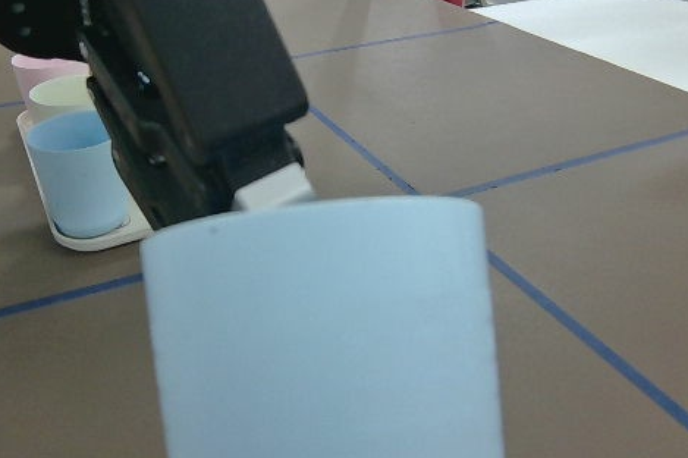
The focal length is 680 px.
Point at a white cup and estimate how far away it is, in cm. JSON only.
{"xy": [324, 341], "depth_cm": 10.6}
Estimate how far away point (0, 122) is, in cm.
76.2
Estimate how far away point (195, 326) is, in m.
0.114
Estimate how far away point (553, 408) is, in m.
0.373
